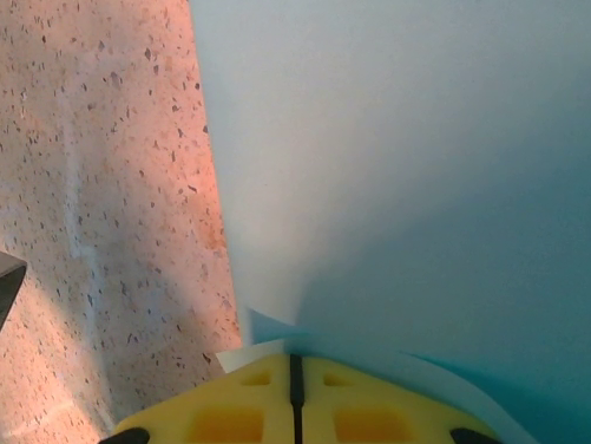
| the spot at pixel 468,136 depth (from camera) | 6 cm |
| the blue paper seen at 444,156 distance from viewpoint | 7 cm |
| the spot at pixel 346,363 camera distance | 9 cm |
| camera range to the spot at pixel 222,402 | 7 cm |
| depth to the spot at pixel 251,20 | 8 cm |
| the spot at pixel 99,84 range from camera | 12 cm |
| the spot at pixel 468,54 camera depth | 6 cm |
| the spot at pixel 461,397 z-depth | 7 cm |
